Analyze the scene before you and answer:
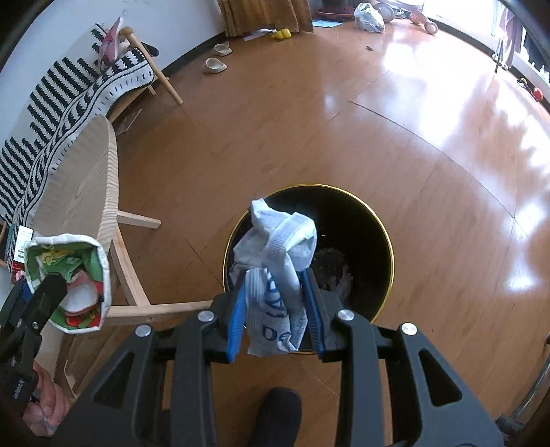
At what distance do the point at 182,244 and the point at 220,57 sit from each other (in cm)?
145.2

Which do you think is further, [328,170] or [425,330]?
[328,170]

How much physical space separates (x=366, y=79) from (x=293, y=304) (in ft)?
3.43

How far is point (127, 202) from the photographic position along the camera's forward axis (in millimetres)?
816

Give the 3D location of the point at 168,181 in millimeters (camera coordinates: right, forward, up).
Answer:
(-445, 777, 183)

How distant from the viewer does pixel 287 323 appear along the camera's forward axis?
0.11 meters

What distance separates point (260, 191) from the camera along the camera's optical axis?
645 millimetres

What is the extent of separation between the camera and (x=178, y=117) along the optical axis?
37.57 inches

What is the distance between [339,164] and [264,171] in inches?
9.47

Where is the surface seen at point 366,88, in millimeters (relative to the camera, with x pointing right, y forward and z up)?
(398, 721, 605)

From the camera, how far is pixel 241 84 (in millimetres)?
922

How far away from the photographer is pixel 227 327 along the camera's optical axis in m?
0.07

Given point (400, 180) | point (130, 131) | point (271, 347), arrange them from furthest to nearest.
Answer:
1. point (130, 131)
2. point (400, 180)
3. point (271, 347)

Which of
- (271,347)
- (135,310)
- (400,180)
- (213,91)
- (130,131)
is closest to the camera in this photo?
(271,347)

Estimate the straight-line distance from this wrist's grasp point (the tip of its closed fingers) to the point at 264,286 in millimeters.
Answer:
24

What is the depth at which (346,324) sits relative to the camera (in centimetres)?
7.0

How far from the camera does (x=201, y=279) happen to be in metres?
0.59

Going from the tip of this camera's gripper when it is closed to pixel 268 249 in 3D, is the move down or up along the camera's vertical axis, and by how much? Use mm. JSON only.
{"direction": "up", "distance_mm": 24}

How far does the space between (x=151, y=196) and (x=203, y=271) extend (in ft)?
1.46

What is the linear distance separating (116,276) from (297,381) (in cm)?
52.1

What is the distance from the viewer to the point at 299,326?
0.11m

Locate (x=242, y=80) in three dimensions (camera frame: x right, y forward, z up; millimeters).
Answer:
(-182, 937, 786)

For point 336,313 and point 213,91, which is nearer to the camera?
point 336,313

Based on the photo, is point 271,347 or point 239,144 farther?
point 239,144

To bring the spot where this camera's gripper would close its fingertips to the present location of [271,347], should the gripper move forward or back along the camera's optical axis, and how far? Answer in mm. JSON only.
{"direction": "back", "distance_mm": 19}

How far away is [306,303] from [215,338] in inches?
1.91

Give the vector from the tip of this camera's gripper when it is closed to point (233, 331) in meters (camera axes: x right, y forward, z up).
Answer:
(-0.018, -0.057, -0.004)
